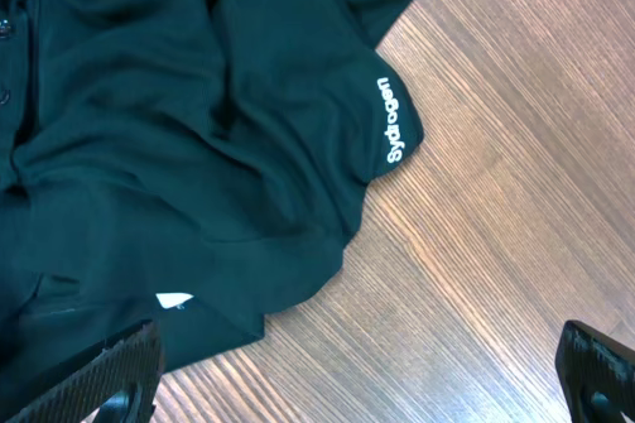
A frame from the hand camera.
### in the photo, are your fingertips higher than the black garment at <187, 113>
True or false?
false

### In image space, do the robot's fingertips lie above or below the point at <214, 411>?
above

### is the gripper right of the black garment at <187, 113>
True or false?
true

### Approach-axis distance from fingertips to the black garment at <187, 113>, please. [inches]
5.4

